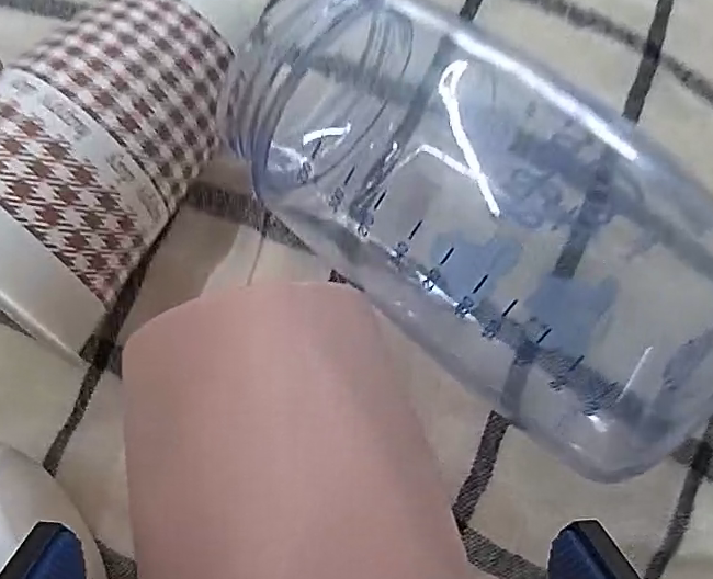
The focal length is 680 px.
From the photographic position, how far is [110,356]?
181 mm

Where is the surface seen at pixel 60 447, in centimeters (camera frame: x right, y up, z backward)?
(-8.3, -4.4, -17.5)

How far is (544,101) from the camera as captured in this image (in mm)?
126

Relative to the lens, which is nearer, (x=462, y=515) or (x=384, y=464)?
(x=384, y=464)

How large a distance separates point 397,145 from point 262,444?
61 millimetres

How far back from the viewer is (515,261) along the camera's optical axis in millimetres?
123

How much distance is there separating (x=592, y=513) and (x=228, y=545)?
105mm

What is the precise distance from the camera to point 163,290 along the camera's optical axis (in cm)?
18.6

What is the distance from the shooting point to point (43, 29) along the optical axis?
0.693ft

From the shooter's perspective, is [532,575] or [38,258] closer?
[38,258]

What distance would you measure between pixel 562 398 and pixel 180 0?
127 millimetres

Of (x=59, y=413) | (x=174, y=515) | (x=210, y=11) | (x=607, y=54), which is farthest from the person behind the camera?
(x=607, y=54)

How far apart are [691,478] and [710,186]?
88 mm

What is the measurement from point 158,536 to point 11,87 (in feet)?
0.342

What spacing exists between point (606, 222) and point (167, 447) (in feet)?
0.303

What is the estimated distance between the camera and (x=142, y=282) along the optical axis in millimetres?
186

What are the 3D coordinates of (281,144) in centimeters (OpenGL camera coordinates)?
(-1.5, 3.0, -13.6)

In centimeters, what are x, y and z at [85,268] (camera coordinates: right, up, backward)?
(-5.9, 0.5, -14.0)

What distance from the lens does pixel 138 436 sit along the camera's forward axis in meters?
0.128

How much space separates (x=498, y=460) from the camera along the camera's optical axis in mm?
172

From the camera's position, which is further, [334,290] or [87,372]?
[87,372]

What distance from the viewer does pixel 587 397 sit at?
0.122m

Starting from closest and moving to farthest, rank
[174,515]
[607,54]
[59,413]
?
[174,515]
[59,413]
[607,54]
